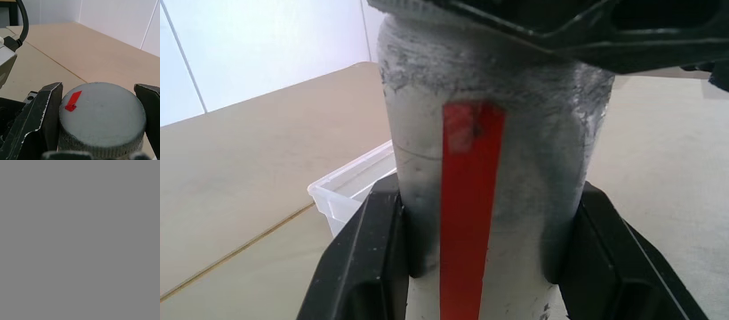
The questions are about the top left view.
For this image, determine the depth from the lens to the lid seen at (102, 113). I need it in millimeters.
81 millimeters

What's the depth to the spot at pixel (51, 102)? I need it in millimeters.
76 millimeters

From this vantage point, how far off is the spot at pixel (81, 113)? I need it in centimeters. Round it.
8 centimeters

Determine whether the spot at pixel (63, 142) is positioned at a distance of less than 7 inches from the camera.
Yep

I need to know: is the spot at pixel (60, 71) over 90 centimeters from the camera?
Nope

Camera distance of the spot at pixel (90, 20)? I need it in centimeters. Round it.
80 centimeters

